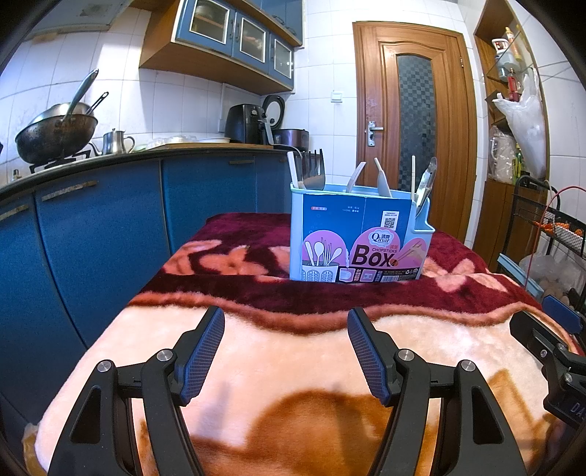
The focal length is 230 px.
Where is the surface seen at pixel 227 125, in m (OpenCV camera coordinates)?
(-0.355, -0.730, 1.145)

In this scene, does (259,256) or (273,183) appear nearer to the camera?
(259,256)

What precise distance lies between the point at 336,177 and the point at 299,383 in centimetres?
158.2

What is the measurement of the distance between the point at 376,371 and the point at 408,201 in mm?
201

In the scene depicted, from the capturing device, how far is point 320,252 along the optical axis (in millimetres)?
254

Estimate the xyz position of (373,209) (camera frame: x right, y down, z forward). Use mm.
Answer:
(89, -43, 224)

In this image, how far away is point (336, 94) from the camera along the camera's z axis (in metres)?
1.317

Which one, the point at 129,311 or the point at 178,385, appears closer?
the point at 178,385

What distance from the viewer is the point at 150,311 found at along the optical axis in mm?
202

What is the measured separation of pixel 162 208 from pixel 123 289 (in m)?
0.260

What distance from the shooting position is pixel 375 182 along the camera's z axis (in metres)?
1.419

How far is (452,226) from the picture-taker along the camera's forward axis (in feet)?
4.125

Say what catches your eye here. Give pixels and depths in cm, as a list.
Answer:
- blanket [293,362]: 15.8 cm

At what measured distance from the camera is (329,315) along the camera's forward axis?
0.207m

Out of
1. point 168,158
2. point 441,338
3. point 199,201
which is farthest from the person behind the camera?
point 199,201

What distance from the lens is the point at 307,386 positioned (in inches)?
5.41

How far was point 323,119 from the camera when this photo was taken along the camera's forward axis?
4.699ft

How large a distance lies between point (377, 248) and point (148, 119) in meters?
1.202
